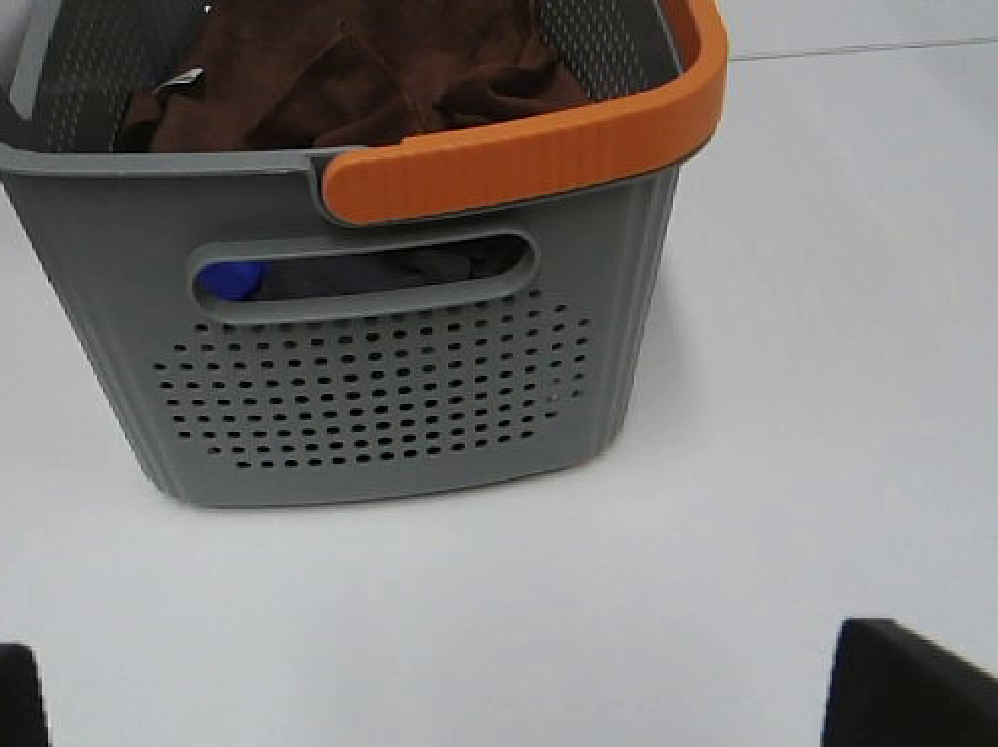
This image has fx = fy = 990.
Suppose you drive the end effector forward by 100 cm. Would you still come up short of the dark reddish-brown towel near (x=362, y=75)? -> nope
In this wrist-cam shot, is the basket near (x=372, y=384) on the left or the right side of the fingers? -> left
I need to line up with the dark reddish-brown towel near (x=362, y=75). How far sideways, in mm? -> left: 26 mm
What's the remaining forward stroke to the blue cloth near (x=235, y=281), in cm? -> 26.8 cm
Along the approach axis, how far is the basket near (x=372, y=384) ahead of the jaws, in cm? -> 27.0 cm
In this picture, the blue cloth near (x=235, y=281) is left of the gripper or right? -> left
